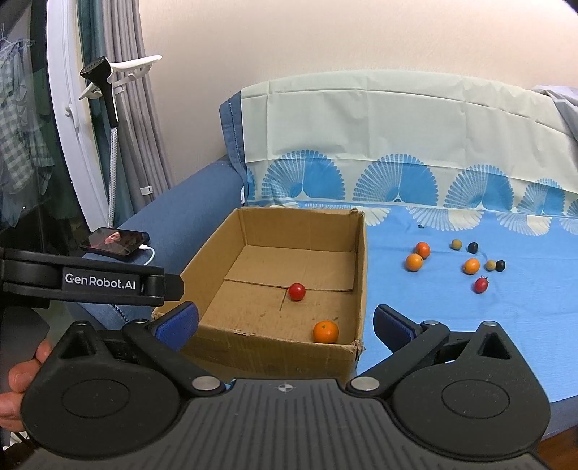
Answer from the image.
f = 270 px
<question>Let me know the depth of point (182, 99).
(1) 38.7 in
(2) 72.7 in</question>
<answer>1</answer>
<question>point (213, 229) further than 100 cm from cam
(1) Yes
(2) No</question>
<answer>2</answer>
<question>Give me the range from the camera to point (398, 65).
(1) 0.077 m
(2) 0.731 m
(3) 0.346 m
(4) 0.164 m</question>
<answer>2</answer>
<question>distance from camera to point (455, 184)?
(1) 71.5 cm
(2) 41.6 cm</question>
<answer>1</answer>
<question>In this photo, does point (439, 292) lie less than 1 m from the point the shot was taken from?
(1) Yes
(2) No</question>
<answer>1</answer>
